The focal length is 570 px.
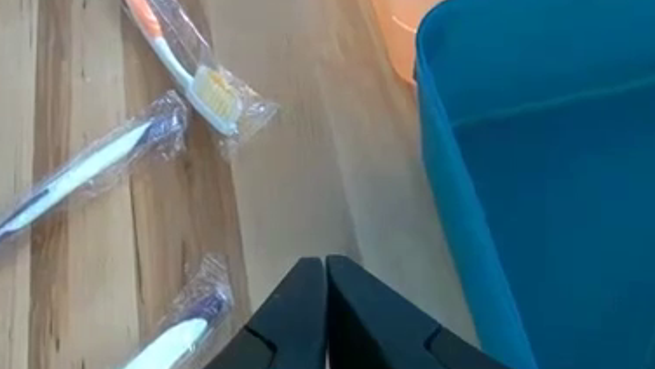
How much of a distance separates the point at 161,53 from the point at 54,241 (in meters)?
0.10

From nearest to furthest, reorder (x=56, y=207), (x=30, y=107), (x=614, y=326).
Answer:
(x=614, y=326), (x=56, y=207), (x=30, y=107)

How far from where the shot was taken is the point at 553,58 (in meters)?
0.21

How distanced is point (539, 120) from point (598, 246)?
5.4 centimetres

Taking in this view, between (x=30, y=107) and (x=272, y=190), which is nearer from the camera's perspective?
(x=272, y=190)

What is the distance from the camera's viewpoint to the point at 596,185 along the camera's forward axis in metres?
0.22

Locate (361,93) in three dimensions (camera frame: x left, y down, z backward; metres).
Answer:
(-0.014, -0.039, -0.245)

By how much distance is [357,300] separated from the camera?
84mm

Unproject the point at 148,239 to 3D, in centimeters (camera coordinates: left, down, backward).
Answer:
(7.1, 2.2, -22.0)

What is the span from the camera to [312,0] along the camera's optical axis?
0.27m

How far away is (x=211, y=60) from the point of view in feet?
0.84

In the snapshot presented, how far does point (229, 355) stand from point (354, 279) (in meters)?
0.03

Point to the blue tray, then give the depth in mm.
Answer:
(580, 143), 227 mm

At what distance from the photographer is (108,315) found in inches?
8.17

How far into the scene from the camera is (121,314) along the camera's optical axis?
208 millimetres

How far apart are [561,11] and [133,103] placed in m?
0.17

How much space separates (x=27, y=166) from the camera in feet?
0.78

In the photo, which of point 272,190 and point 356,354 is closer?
point 356,354
